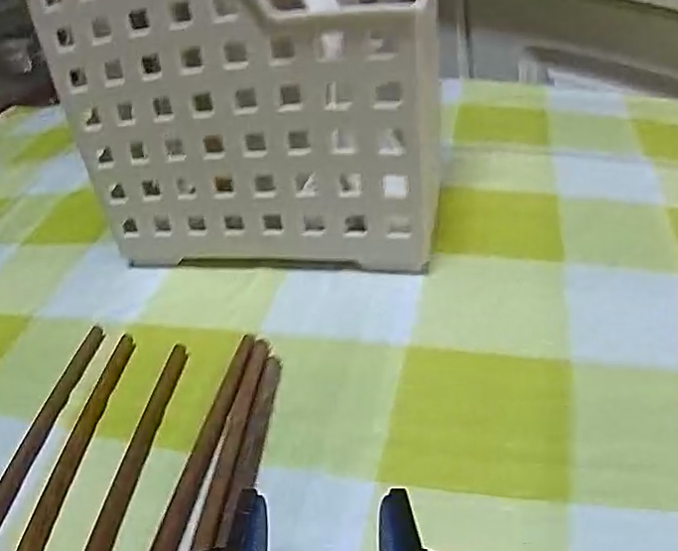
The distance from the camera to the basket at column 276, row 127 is 216 millimetres.
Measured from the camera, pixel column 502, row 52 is 562 millimetres away.
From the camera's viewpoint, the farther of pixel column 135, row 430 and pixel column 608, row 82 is pixel column 608, row 82.
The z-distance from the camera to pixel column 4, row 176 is 411 millimetres.
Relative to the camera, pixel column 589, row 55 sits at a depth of 500 millimetres.
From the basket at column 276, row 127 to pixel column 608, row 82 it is 415 millimetres.
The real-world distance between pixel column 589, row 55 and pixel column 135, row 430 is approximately 496 millimetres.
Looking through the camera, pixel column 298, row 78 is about 203 millimetres away.
